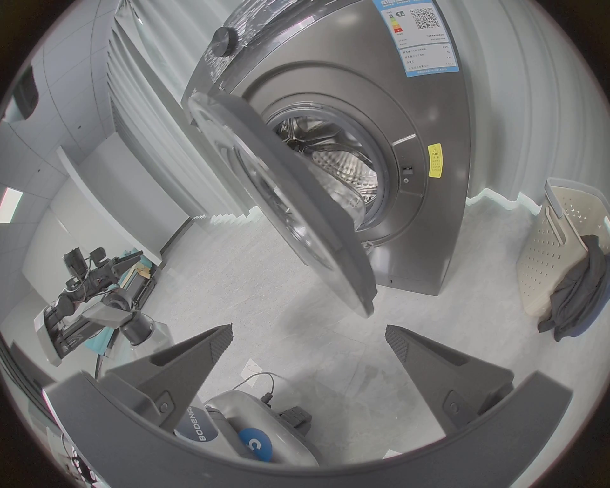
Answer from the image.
the surface at 271,372 camera range ... 54.4 centimetres.
estimated depth of the surface at 161,299 ... 149.2 centimetres.
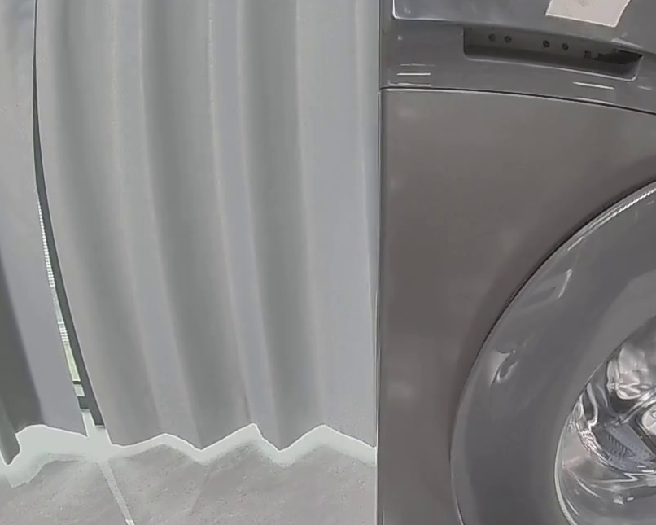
the surface at 338,109 camera range ... 79.0 centimetres.
estimated depth of the surface at 330,513 ... 76.5 centimetres.
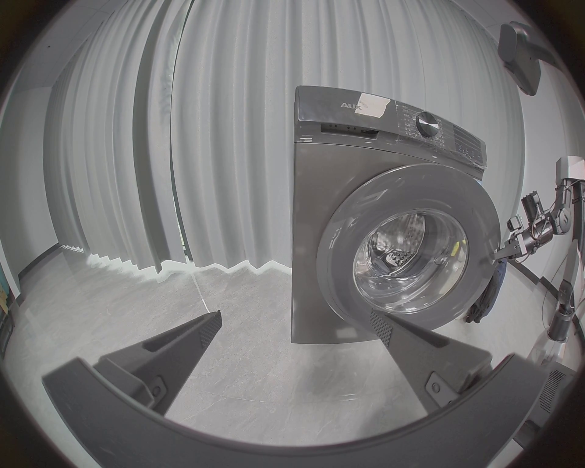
the surface at 324,333 camera range ... 52.7 centimetres.
estimated depth of the surface at 336,340 ... 55.1 centimetres.
